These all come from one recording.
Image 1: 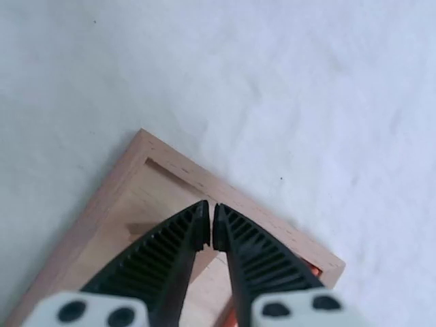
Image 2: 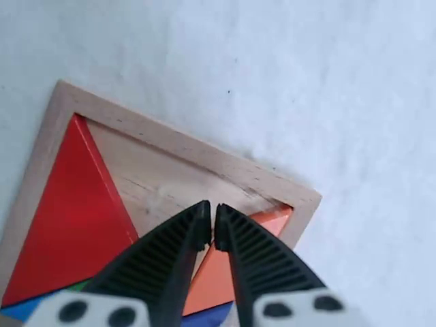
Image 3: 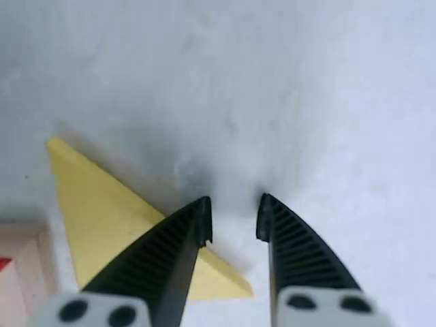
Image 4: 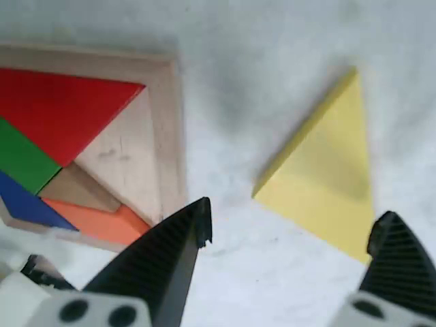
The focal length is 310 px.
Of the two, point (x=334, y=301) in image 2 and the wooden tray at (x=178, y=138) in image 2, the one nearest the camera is point (x=334, y=301) in image 2.
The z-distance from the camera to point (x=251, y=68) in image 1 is six inches.
